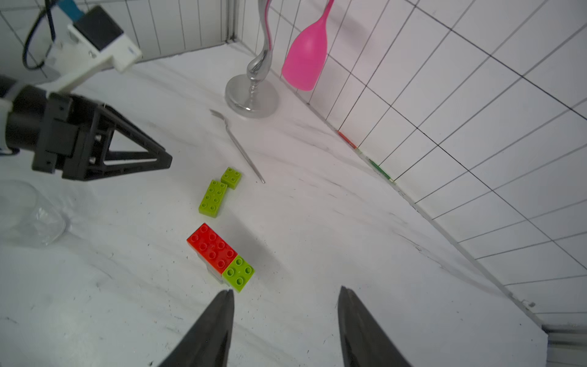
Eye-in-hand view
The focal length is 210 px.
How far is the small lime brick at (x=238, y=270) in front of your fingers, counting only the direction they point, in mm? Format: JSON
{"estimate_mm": 132}

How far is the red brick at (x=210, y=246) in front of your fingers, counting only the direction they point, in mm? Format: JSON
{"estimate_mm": 148}

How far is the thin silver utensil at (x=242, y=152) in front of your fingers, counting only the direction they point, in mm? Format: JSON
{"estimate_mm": 395}

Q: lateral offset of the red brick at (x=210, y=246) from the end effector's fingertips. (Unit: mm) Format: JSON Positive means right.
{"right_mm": -103}

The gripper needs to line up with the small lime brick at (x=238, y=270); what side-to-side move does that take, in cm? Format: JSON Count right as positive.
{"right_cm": -6.4}

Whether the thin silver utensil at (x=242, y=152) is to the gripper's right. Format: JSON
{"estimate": false}

